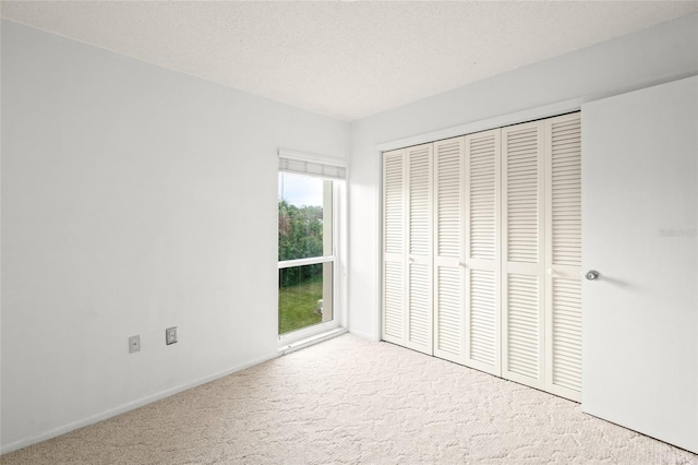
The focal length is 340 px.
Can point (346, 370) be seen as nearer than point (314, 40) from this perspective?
No

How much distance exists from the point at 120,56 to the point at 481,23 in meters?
2.34

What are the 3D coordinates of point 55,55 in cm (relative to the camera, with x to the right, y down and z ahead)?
(-177, -107, 208)

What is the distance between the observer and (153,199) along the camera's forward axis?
97.7 inches

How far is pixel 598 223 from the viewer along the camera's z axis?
7.16 ft

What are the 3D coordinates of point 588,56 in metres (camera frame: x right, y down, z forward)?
(1.61, -1.19, 2.32)

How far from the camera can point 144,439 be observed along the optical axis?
80.9 inches

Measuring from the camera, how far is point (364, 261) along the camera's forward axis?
3791 mm

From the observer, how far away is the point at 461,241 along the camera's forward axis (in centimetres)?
299

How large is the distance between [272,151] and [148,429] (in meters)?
2.30

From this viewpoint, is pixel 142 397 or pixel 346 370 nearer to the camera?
pixel 142 397

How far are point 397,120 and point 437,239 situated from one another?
1.26 metres

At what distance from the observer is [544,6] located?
1.87m

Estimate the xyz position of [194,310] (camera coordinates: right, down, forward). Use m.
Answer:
(-1.22, 0.62, 2.72)

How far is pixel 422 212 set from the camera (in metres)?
3.28

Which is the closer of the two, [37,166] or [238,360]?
[37,166]

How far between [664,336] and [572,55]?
1884 millimetres

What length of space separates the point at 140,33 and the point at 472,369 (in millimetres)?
3427

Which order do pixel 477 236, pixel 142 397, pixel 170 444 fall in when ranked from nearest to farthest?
pixel 170 444 → pixel 142 397 → pixel 477 236

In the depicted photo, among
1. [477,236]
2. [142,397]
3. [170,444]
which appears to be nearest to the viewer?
[170,444]

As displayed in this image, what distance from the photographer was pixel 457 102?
118 inches

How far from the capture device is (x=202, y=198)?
2744 mm

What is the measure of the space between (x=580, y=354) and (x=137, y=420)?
2.98 m
